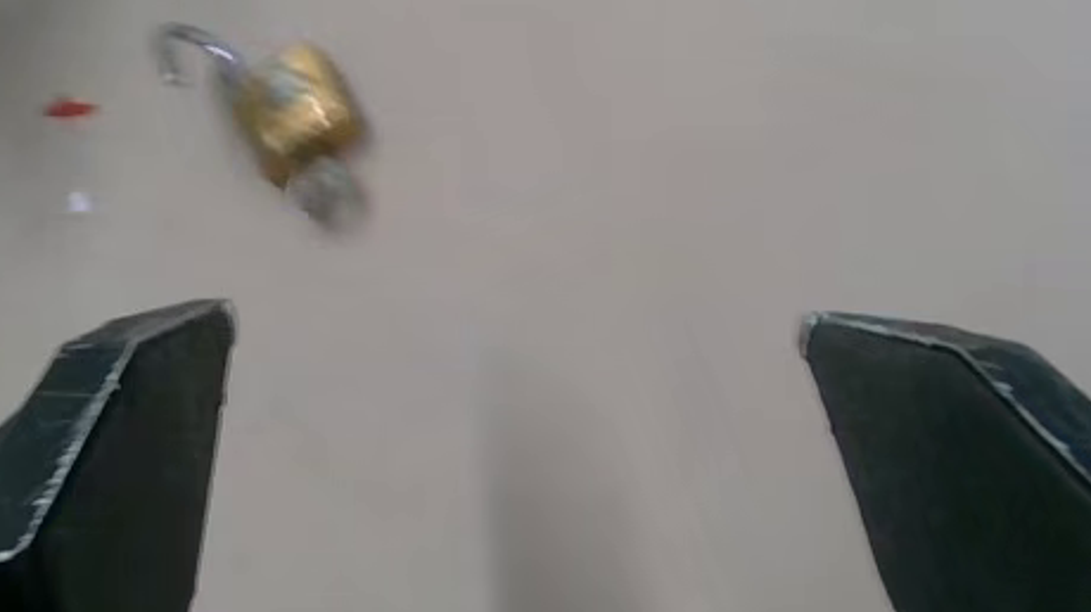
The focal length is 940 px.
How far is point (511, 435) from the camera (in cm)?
15.8
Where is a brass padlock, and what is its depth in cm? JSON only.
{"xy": [300, 119], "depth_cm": 20.0}
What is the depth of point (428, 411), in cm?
16.4
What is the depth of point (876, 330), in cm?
8.7
